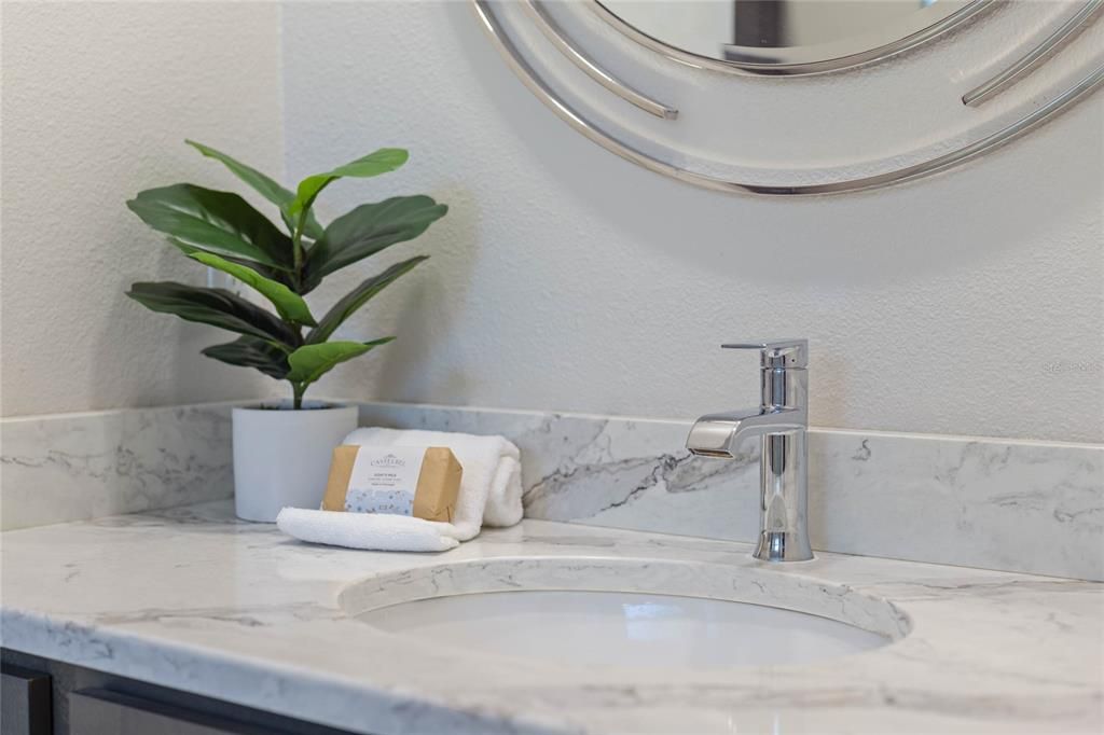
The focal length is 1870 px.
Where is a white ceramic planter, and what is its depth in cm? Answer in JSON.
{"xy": [285, 455], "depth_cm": 154.4}
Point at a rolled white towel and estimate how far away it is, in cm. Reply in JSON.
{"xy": [415, 532], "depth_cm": 141.9}
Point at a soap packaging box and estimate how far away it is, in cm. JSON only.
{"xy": [395, 481], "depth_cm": 147.2}
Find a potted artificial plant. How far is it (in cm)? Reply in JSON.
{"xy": [292, 327], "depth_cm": 156.5}
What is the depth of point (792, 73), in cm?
142.4
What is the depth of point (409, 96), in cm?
163.7
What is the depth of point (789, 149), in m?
1.433
